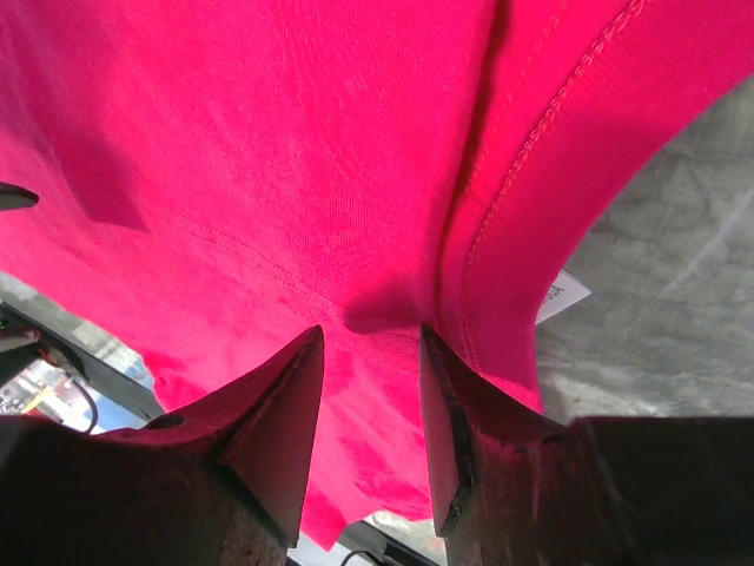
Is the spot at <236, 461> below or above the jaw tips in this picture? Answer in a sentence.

The spot at <236, 461> appears below the jaw tips in the picture.

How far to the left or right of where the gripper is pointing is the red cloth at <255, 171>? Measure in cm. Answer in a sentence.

The off-center distance of the red cloth at <255, 171> from the gripper centerline is 3.3 cm left.

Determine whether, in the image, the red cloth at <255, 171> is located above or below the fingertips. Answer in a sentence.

The red cloth at <255, 171> appears above the fingertips in the image.

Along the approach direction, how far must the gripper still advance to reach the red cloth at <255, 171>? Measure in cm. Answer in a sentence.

Projected onto the approach axis, the distance from the fingertips to the red cloth at <255, 171> comes to 2.9 cm.

